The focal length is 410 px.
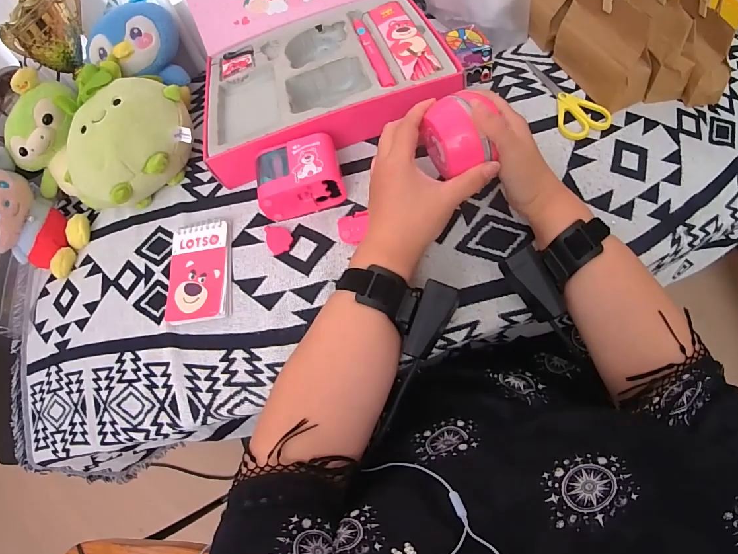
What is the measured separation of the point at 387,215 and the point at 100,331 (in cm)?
41.0

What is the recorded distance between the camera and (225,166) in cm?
45.1

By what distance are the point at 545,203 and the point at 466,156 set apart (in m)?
0.085

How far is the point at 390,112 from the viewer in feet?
1.392

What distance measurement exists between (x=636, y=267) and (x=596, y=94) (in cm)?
27.0

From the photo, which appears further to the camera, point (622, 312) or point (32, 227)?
point (32, 227)

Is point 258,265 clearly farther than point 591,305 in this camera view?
Yes

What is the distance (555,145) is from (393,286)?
0.891 feet

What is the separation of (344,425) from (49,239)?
52.3 centimetres

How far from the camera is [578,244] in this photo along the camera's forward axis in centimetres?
31.6

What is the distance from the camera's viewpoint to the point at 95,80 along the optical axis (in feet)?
1.365

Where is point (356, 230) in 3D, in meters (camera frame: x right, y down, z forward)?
(-0.014, -0.049, 0.426)

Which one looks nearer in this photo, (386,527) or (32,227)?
(386,527)

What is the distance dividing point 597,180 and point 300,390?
1.253 feet

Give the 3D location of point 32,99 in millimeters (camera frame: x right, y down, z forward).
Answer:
(-494, -242, 393)

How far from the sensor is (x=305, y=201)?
1.436ft

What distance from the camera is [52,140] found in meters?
0.435

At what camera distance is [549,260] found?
1.098 ft

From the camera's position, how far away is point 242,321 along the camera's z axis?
0.422m

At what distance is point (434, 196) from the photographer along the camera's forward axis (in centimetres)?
34.3

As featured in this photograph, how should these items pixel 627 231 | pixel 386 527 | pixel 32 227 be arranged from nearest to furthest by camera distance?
pixel 386 527 → pixel 627 231 → pixel 32 227

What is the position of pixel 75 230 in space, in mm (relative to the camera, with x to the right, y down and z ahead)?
(-451, -60, 501)

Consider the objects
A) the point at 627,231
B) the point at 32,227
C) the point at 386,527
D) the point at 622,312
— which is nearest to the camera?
the point at 386,527
